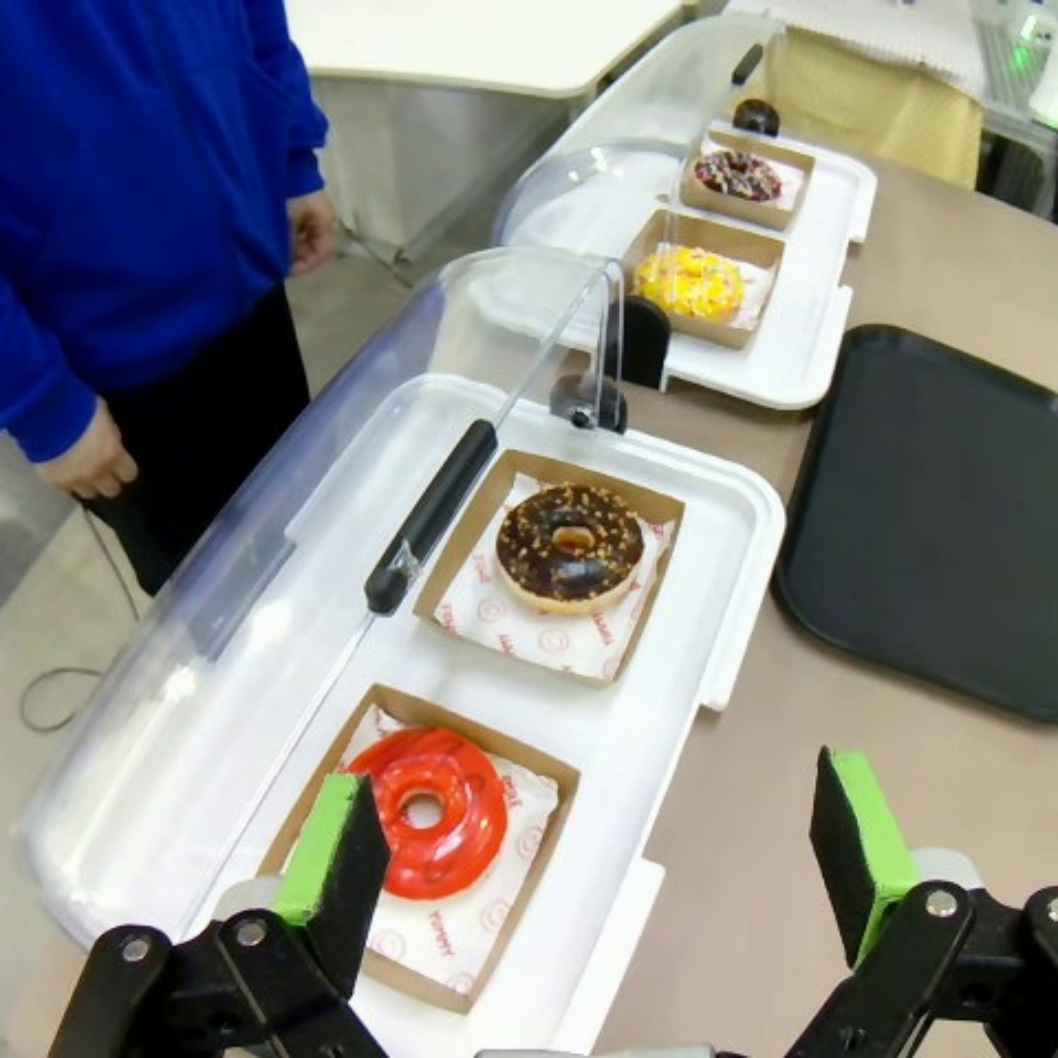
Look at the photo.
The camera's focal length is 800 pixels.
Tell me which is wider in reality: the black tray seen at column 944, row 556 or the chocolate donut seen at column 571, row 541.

the black tray

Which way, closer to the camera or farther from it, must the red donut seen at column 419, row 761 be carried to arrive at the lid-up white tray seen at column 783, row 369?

farther

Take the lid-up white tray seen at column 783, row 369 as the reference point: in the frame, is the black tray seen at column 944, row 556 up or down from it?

down

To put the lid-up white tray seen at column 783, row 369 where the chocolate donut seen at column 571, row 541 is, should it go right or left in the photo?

left

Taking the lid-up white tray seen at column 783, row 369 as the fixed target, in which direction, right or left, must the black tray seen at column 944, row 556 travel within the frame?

left

